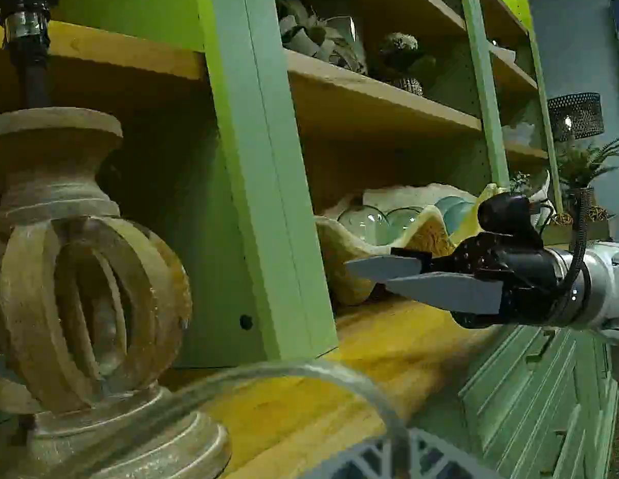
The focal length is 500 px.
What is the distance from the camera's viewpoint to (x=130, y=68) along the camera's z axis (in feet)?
1.442

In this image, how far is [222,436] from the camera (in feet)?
1.018

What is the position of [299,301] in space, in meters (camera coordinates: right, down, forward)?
(-0.012, 0.064, 0.525)

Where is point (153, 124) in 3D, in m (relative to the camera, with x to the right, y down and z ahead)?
(-0.167, -0.123, 0.559)

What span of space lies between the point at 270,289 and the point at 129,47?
244 mm

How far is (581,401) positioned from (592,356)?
288mm

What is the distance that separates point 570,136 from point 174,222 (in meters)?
3.107

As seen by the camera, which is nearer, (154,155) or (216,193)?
(216,193)

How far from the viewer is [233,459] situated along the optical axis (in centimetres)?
30.4

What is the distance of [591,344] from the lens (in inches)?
53.95

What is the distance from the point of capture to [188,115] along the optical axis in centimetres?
52.9

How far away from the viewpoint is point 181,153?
21.24 inches

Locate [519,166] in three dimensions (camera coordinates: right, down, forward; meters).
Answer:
(0.751, -0.282, 1.737)

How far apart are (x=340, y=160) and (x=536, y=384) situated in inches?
25.08

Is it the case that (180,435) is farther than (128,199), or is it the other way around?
(128,199)

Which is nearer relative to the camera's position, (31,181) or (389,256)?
(31,181)

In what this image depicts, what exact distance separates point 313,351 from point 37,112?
34.9cm

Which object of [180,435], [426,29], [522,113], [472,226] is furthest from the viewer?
[522,113]

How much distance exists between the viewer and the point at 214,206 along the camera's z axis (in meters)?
0.520

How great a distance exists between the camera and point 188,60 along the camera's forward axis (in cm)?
48.8

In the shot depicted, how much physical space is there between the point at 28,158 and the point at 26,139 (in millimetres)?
14

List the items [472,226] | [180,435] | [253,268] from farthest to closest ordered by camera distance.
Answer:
[472,226] > [253,268] > [180,435]

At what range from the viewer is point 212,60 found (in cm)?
49.7
